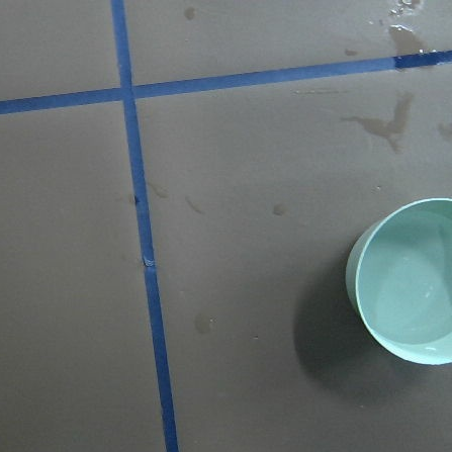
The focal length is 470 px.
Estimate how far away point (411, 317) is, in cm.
37.0
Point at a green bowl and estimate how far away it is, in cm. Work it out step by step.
Pixel: (419, 268)
Edge pixels: (419, 200), (419, 362)
Apparent size = 362 − 200 = 162 px
Real size ≈ 12.2 cm
Distance = focal length × real size / apparent size = 470 × 12.2 / 162 = 35.4 cm
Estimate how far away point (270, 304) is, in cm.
37.0
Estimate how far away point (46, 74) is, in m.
0.36
